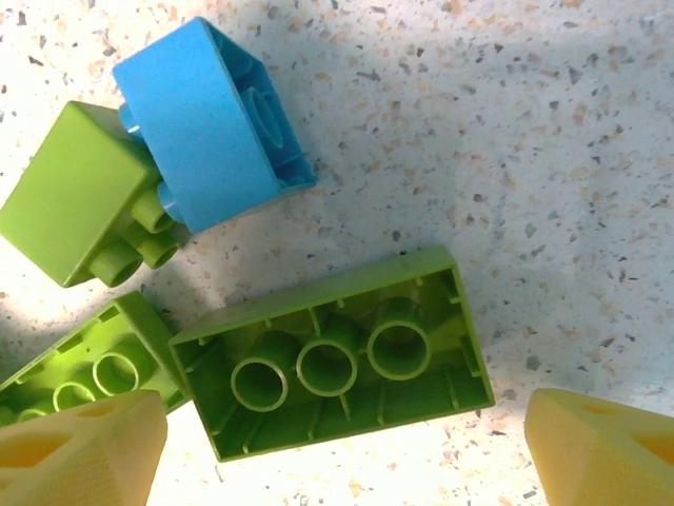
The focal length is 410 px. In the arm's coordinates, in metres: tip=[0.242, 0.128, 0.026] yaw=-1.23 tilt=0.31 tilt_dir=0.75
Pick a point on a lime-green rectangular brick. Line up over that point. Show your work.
Lime-green rectangular brick: pixel (332, 364)
Spot straight below the gripper: (344, 410)
Gap right in the picture ≈ -0.003 m
Gap up in the picture ≈ 0.009 m
Picture right, in the arm's axes = (cos(yaw), sin(yaw)) = (cos(-1.23), sin(-1.23)) = (0.334, -0.942)
Picture up, in the arm's axes = (-sin(yaw), cos(yaw)) = (0.942, 0.334)
Move = gap right × picture right + gap up × picture up = -0.003 × (0.334, -0.942) + 0.009 × (0.942, 0.334) = (0.007, 0.006) m
Target = tip + move = (0.242, 0.128) + (0.007, 0.006) = (0.249, 0.134) m
Distance to move = √(0.007² + 0.006²) = 0.009 m
Lined up to begin with (within 0.02 m)? 0.009 < 0.02, so yes
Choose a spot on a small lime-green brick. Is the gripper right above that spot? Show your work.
Small lime-green brick: pixel (74, 210)
Spot straight below the gripper: (344, 410)
Gap right in the picture ≈ -0.049 m
Gap up in the picture ≈ 0.046 m
Picture right, in the arm's axes = (cos(yaw), sin(yaw)) = (cos(-1.23), sin(-1.23)) = (0.334, -0.942)
Picture up, in the arm's axes = (-sin(yaw), cos(yaw)) = (0.942, 0.334)
Move = gap right × picture right + gap up × picture up = -0.049 × (0.334, -0.942) + 0.046 × (0.942, 0.334) = (0.027, 0.062) m
Target = tip + move = (0.242, 0.128) + (0.027, 0.062) = (0.269, 0.190) m
Distance to move = √(0.027² + 0.062²) = 0.068 m
Lined up (within 0.02 m)? 0.068 ≥ 0.02, so no
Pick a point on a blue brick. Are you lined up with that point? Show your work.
Blue brick: pixel (205, 121)
Spot straight below the gripper: (344, 410)
Gap right in the picture ≈ -0.021 m
Gap up in the picture ≈ 0.061 m
Picture right, in the arm's axes = (cos(yaw), sin(yaw)) = (cos(-1.23), sin(-1.23)) = (0.334, -0.942)
Picture up, in the arm's axes = (-sin(yaw), cos(yaw)) = (0.942, 0.334)
Move = gap right × picture right + gap up × picture up = -0.021 × (0.334, -0.942) + 0.061 × (0.942, 0.334) = (0.050, 0.040) m
Target = tip + move = (0.242, 0.128) + (0.050, 0.040) = (0.292, 0.168) m
Distance to move = √(0.050² + 0.040²) = 0.064 m
Lined up (within 0.02 m)? 0.064 ≥ 0.02, so no
